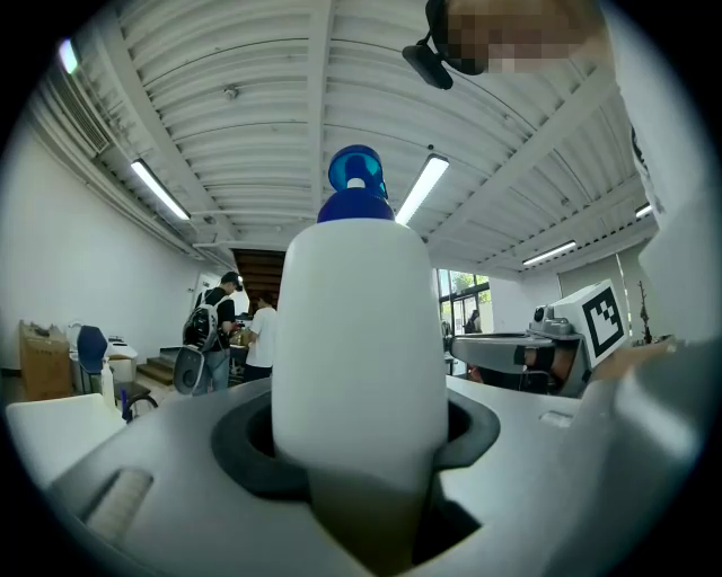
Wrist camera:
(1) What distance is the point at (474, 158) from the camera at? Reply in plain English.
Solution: Measured from the camera, the point at (474, 158) is 1.31 metres away.
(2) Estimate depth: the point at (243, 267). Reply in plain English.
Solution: The estimated depth of the point at (243, 267) from the camera is 3.55 metres.
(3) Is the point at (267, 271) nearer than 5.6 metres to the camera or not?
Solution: Yes
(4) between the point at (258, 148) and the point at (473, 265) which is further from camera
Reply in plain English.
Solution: Seen from the camera, of the point at (258, 148) and the point at (473, 265) the further one is the point at (473, 265).
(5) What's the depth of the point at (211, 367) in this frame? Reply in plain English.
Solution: The z-distance from the camera to the point at (211, 367) is 1.25 metres.
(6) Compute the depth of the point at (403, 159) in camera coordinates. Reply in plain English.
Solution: From the lens, the point at (403, 159) is about 1.49 metres away.
